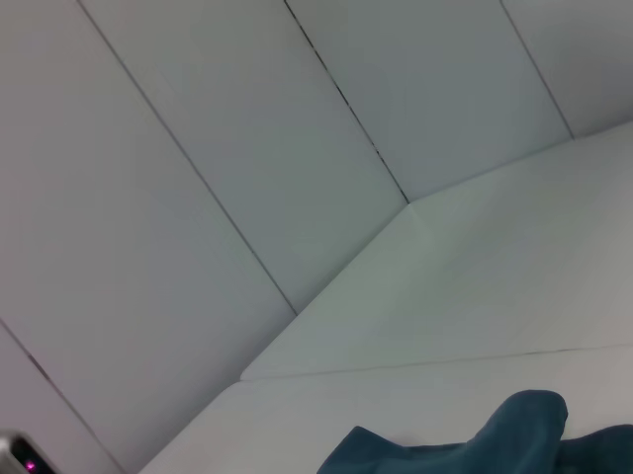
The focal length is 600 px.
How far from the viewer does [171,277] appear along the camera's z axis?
1.019 metres

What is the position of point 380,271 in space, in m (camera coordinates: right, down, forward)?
(0.100, 0.054, 1.034)

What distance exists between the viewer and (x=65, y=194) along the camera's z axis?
961 mm

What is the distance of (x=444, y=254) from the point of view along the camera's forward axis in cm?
91.7

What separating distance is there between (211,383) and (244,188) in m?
0.359

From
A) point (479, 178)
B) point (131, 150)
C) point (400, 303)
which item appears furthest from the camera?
point (479, 178)

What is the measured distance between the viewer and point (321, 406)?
71.1cm

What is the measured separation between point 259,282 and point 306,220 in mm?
163

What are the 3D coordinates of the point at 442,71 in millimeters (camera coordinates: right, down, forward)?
(221, -309, 1105)

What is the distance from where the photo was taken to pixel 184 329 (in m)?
1.013

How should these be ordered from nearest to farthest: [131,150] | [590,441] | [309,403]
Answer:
[590,441] → [309,403] → [131,150]

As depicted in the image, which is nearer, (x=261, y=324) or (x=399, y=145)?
(x=261, y=324)

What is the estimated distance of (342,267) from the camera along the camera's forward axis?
120.2 cm

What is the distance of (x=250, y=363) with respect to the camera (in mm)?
1059

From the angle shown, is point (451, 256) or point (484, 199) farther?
point (484, 199)

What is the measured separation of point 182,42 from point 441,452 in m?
0.888

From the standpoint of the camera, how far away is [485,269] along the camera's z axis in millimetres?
780

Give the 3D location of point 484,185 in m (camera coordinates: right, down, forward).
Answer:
(0.299, -0.101, 1.109)

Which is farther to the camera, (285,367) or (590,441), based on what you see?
(285,367)

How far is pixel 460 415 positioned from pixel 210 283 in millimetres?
614

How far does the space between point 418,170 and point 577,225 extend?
0.564 m

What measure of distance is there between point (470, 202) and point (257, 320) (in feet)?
1.432

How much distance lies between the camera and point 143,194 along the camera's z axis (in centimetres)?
102.1
